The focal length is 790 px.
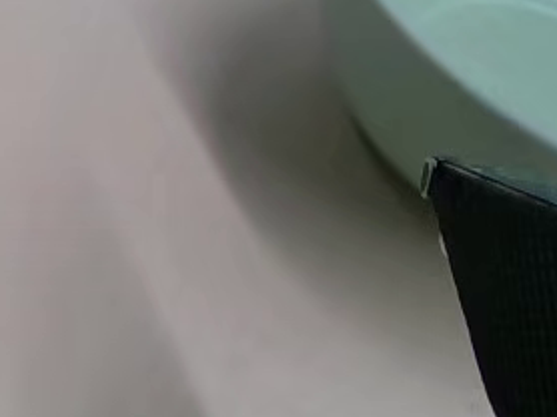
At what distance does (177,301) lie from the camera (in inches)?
7.15

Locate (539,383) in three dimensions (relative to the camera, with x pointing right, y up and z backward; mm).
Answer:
(25, -17, -84)

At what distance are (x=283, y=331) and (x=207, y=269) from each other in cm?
2.2

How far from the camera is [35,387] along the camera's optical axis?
0.531 feet

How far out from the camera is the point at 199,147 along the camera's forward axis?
0.677 ft

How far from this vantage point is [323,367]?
184mm

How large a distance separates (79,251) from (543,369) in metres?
0.12

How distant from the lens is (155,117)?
208 millimetres

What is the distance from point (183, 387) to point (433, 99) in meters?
0.08

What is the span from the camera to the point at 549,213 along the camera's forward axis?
8.3 cm

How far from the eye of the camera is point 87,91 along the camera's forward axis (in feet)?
0.68

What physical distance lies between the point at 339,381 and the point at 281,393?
0.045ft

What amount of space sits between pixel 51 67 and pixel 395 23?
0.10m

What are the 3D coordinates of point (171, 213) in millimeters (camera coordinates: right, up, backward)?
(-26, -1, -193)

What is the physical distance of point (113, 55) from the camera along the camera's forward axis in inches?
8.59

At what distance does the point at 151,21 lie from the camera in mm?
229

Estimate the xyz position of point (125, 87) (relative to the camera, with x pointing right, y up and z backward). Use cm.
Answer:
(-4.2, 3.3, -21.2)

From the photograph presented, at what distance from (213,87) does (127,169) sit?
0.04 m
